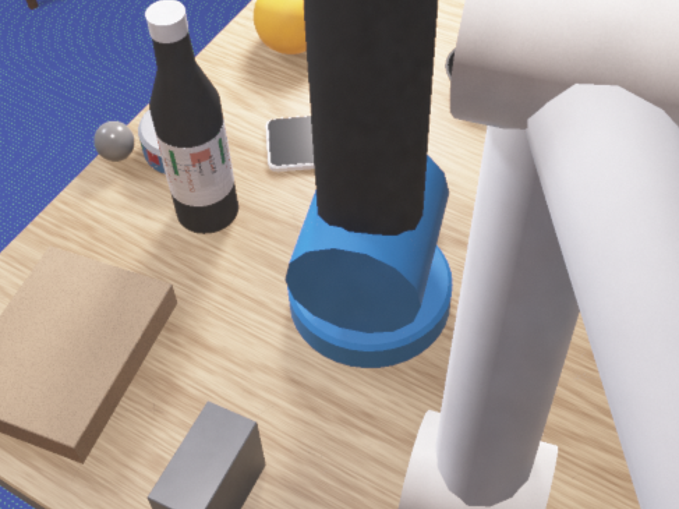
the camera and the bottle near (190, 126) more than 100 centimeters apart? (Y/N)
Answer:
N
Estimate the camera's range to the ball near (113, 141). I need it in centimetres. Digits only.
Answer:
91.0
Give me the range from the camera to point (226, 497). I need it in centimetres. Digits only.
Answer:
67.2
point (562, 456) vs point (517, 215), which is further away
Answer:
point (562, 456)
